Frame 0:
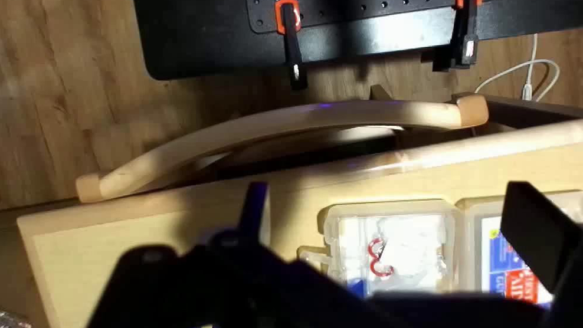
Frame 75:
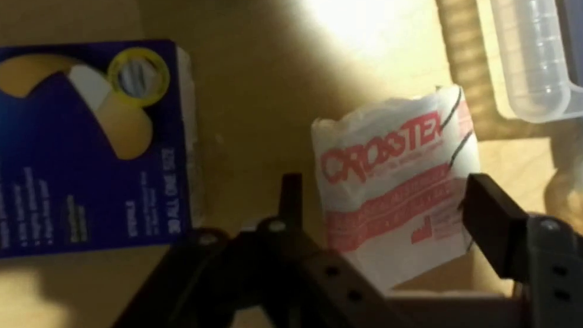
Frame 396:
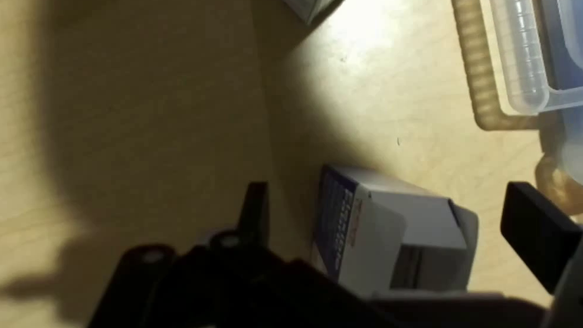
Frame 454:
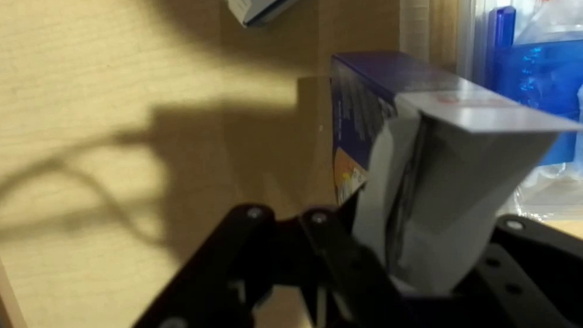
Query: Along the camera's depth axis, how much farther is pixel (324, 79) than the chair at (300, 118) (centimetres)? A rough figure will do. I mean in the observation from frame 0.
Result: 86
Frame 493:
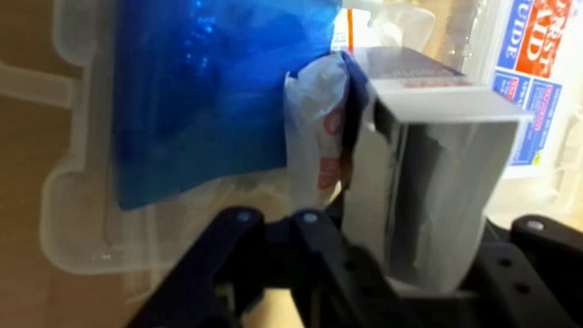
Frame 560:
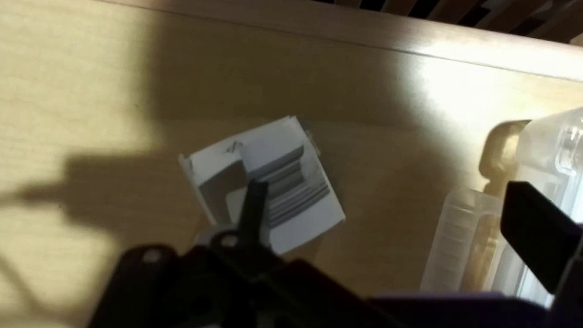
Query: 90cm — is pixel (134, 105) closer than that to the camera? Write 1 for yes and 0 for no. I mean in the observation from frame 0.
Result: 0
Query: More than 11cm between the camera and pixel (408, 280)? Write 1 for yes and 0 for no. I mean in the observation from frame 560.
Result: 1
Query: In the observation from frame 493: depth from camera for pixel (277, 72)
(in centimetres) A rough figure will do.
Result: 19
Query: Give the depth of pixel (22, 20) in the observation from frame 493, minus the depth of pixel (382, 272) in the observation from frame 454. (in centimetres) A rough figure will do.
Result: 6
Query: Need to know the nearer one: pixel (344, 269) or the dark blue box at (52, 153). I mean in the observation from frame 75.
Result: pixel (344, 269)
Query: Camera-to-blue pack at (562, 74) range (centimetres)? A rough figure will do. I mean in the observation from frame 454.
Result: 28
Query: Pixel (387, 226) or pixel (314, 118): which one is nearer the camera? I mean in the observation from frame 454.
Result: pixel (387, 226)
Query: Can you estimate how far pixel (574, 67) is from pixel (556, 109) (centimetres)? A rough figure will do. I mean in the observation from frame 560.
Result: 3
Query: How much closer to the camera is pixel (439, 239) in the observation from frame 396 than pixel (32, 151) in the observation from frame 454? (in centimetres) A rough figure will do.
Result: 22
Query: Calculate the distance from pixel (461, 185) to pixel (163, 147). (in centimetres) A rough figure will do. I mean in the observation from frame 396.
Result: 18
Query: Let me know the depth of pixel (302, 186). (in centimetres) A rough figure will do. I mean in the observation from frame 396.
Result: 26
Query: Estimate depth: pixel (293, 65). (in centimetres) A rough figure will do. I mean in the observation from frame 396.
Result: 25
